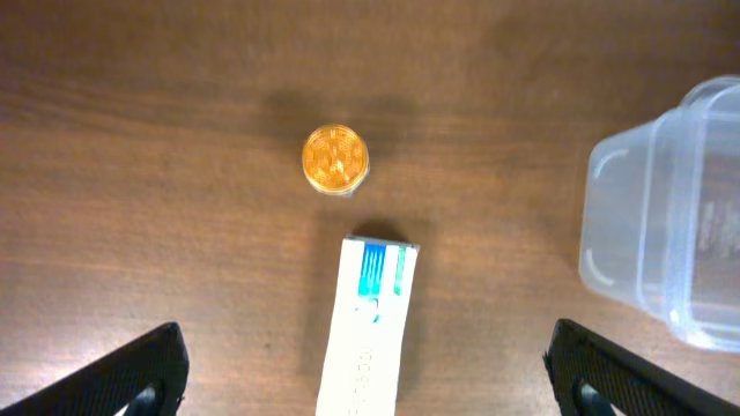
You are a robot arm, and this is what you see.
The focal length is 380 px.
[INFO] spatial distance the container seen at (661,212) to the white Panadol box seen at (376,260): 16.5 centimeters
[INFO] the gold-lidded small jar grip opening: 3.9 centimeters
